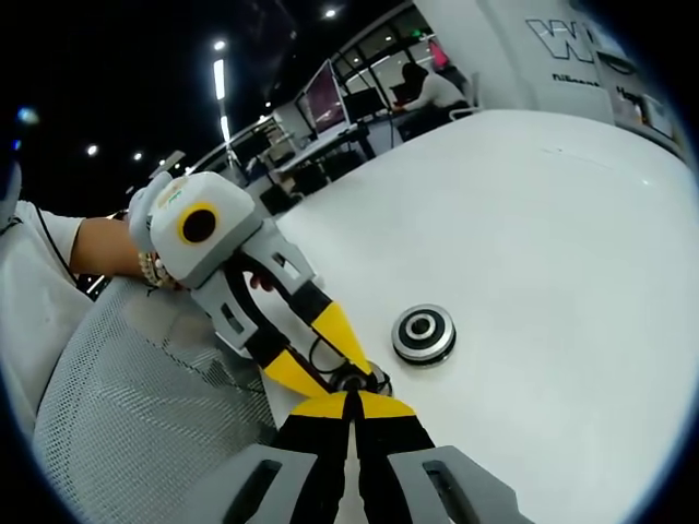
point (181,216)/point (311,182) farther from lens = point (311,182)
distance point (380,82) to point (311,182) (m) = 2.3
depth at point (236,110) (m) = 3.3
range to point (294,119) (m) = 4.2
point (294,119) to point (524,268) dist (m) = 5.6
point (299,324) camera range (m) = 0.2
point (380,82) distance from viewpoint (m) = 2.9
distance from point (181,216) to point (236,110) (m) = 5.1
